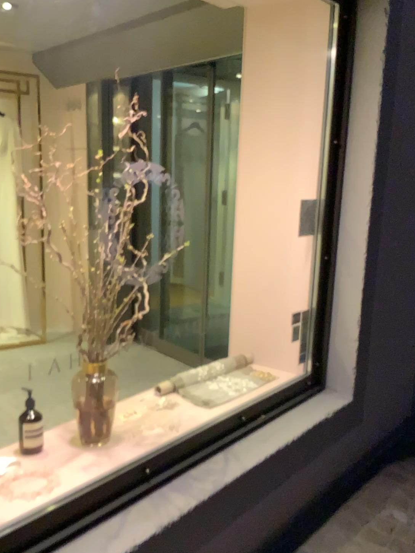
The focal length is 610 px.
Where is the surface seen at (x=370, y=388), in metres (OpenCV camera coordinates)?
(0.77, 0.53, 2.86)

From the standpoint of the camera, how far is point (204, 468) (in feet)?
6.41

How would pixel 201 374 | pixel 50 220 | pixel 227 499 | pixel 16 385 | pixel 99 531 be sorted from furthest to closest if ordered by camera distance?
pixel 16 385 > pixel 201 374 > pixel 50 220 > pixel 227 499 > pixel 99 531

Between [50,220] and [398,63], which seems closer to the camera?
[50,220]

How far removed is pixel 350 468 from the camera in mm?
2782

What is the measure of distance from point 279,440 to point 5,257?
3.14 m

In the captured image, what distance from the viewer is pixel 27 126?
4605mm

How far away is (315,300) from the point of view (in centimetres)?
275

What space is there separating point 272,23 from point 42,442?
1946 mm

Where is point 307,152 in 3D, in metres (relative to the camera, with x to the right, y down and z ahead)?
(0.43, -0.54, 2.67)

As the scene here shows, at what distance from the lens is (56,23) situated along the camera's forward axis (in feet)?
12.9

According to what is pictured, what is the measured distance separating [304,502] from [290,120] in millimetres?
1607

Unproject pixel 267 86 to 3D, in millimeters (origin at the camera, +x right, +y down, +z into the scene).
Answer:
(262, -829, 2708)

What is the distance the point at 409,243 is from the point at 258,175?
32.4 inches

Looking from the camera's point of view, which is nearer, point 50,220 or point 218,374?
point 50,220

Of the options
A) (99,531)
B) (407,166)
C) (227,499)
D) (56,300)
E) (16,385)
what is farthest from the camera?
(56,300)

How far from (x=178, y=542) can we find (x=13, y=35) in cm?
376

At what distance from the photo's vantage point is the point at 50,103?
4.64 meters

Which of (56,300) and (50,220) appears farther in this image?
(56,300)

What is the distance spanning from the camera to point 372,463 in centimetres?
291

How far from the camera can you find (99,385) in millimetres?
1976

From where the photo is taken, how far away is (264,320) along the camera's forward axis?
2.86m

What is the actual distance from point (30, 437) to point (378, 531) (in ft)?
4.49
